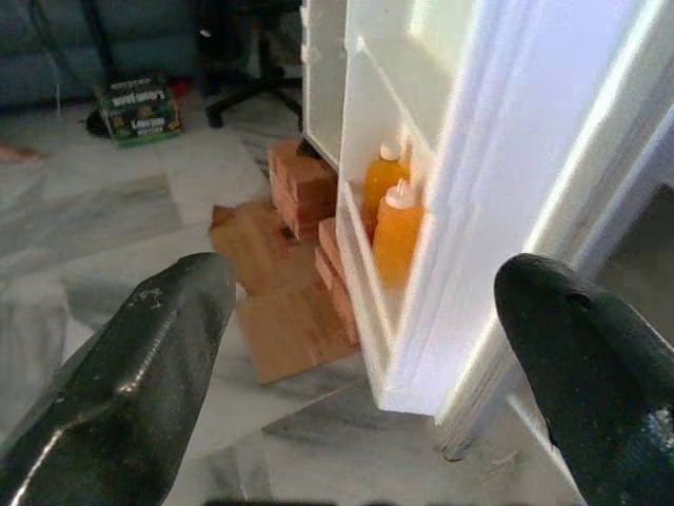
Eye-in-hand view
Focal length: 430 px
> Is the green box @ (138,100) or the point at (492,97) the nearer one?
In the depth comparison of the green box @ (138,100) and the point at (492,97), the closer one is the point at (492,97).
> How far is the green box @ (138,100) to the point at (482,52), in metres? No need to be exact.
The real-world distance between the green box @ (138,100) and the point at (482,52) is approximately 1.44 m.
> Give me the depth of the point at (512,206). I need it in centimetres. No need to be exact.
Along the camera's viewing axis, the point at (512,206) is 30 cm out.
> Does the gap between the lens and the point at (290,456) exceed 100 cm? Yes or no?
No.
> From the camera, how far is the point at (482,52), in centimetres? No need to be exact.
Measured from the camera, the point at (482,52) is 23 cm away.
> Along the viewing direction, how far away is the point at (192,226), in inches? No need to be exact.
The z-distance from the camera to the point at (192,226) is 47 in.
